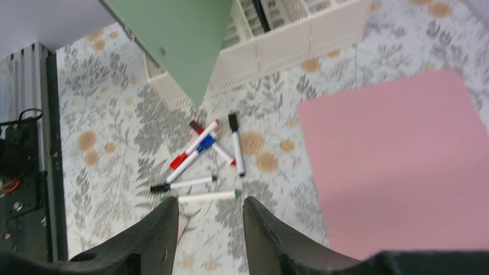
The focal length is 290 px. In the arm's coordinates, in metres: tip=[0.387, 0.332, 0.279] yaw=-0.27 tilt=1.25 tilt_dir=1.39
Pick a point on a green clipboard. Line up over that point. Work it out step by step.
Green clipboard: pixel (178, 27)
Where the gripper would land: (266, 248)
Error right in the image ≈ -0.067 m
Error up in the image ≈ 0.234 m
Image right, in the arm's axes = (cos(yaw), sin(yaw)) = (cos(-0.27), sin(-0.27)) = (0.964, -0.267)
Image up, in the arm's axes = (-sin(yaw), cos(yaw)) = (0.267, 0.964)
Move = error right × image right + error up × image up = -0.067 × (0.964, -0.267) + 0.234 × (0.267, 0.964) = (-0.002, 0.243) m
Goal = tip + move = (0.387, 0.332) + (-0.002, 0.243) = (0.385, 0.575) m
Distance to move = √((-0.002)² + 0.243²) = 0.243 m
Lined up already (within 0.02 m)? 0.243 ≥ 0.02, so no
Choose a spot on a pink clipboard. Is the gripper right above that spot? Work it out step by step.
Pink clipboard: pixel (402, 152)
Where the gripper would land: (266, 248)
Error right in the image ≈ 0.188 m
Error up in the image ≈ 0.117 m
Image right, in the arm's axes = (cos(yaw), sin(yaw)) = (cos(-0.27), sin(-0.27)) = (0.964, -0.267)
Image up, in the arm's axes = (-sin(yaw), cos(yaw)) = (0.267, 0.964)
Move = error right × image right + error up × image up = 0.188 × (0.964, -0.267) + 0.117 × (0.267, 0.964) = (0.212, 0.063) m
Goal = tip + move = (0.387, 0.332) + (0.212, 0.063) = (0.599, 0.395) m
Distance to move = √(0.212² + 0.063²) = 0.221 m
Lined up (within 0.02 m)? 0.221 ≥ 0.02, so no
